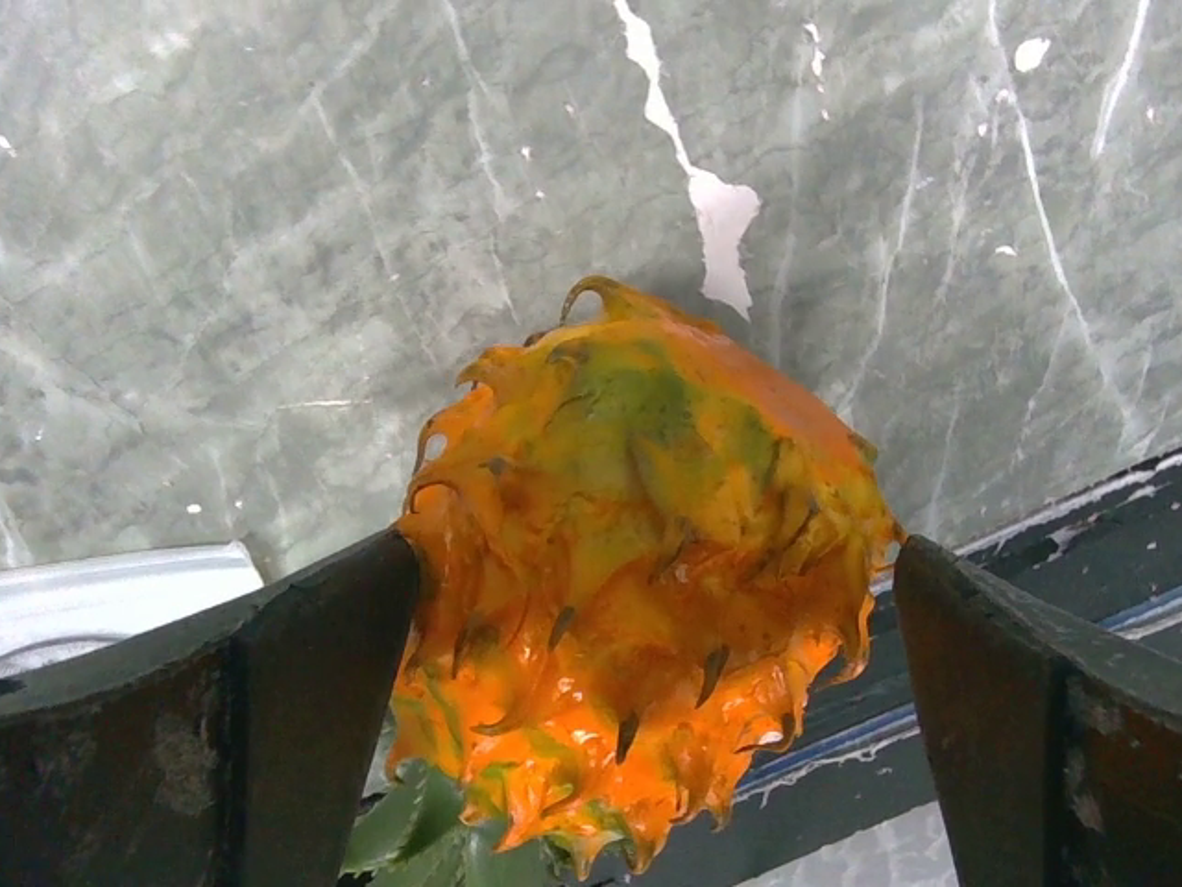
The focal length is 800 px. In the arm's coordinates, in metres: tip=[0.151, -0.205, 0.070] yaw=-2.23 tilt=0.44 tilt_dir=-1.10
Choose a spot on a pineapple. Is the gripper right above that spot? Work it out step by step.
Pineapple: pixel (649, 527)
Where the gripper would land: (650, 542)
Offset right in the picture ≈ -0.002 m
Offset up in the picture ≈ 0.015 m
Picture right, in the arm's axes = (cos(yaw), sin(yaw)) = (cos(-2.23), sin(-2.23)) = (-0.612, -0.790)
Picture up, in the arm's axes = (-sin(yaw), cos(yaw)) = (0.790, -0.612)
Move = offset right × picture right + offset up × picture up = -0.002 × (-0.612, -0.790) + 0.015 × (0.790, -0.612) = (0.013, -0.008) m
Goal = tip + move = (0.151, -0.205) + (0.013, -0.008) = (0.164, -0.213) m
Distance to move = √(0.013² + (-0.008)²) = 0.015 m
Lined up (within 0.02 m)? 0.015 < 0.02, so yes
